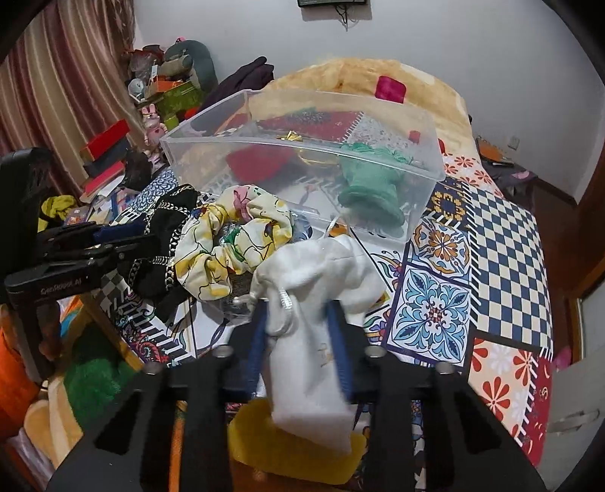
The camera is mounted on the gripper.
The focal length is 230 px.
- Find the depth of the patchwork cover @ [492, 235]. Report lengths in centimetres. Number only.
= 18.1
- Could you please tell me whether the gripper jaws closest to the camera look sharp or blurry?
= They look blurry.
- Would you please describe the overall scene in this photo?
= A gripper reaches over a bed or table spread with a colourful patchwork-patterned cover, holding a white cloth item. A clear plastic container and patterned fabric pieces lie nearby, and another gripper is visible at the left. Behind them are a plain pale wall, a striped curtain and a pile of assorted belongings.
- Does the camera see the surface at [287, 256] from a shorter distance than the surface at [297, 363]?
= No
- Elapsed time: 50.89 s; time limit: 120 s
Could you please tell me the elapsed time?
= 50.89 s
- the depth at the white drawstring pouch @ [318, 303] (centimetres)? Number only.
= 11.2
